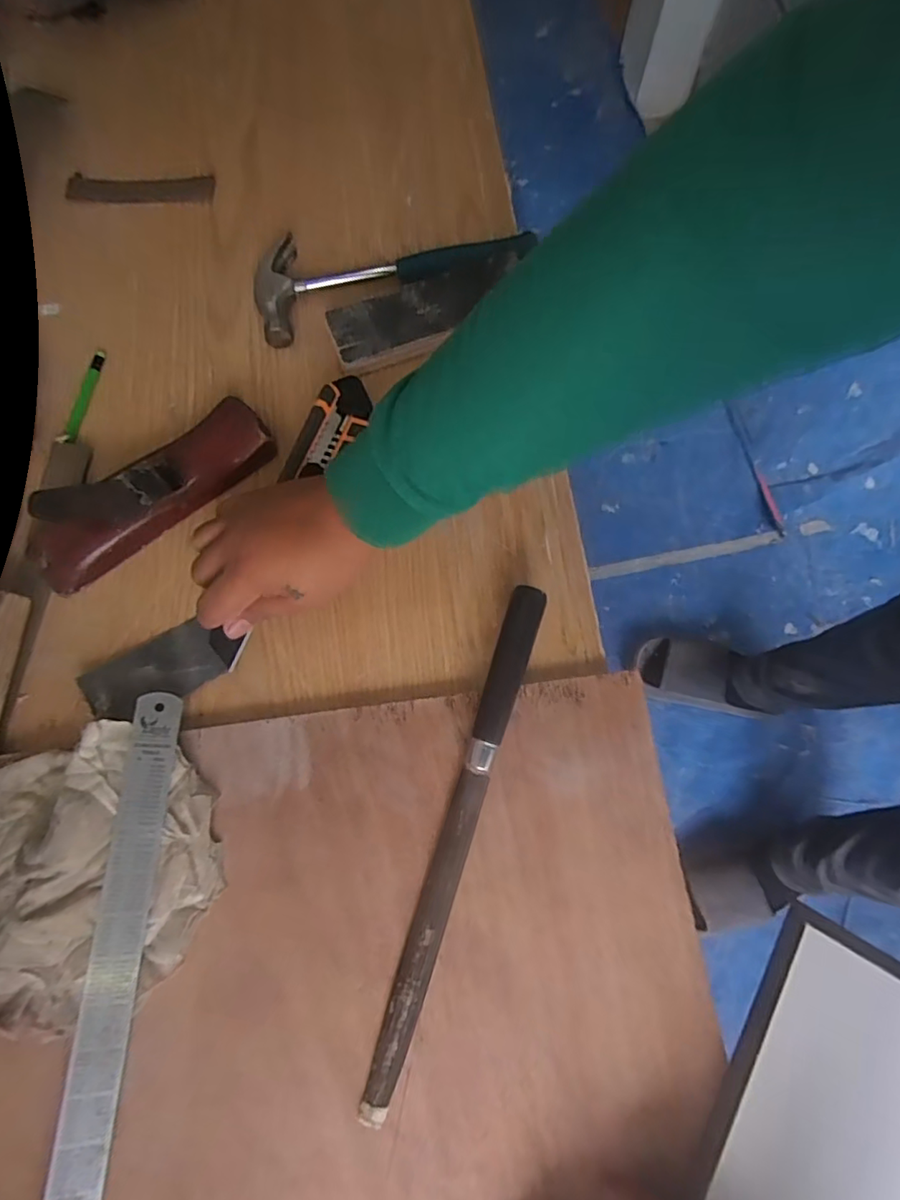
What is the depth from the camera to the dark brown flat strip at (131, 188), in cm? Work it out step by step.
Edge pixels: (65, 188), (215, 191)
Real span across the view ≈ 14.5 cm
Span in pixels = √((215 - 65)² + (191 - 188)²) = 150 px
Focal length ≈ 560 px
Depth = focal length · real span / span in pixels = 560 · 14.5 / 150 = 54.1 cm
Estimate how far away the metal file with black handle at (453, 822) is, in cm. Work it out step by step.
Edge pixels: (531, 586), (368, 1125)
Real span across the view ≈ 35.7 cm
Span in pixels = √((531 - 368)² + (1125 - 586)²) = 563 px
Depth = focal length · real span / span in pixels = 560 · 35.7 / 563 = 35.5 cm
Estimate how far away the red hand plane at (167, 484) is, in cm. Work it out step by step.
Edge pixels: (34, 556), (261, 419)
Real span across the view ≈ 19.6 cm
Span in pixels = √((261 - 34)² + (556 - 419)²) = 265 px
Depth = focal length · real span / span in pixels = 560 · 19.6 / 265 = 41.4 cm
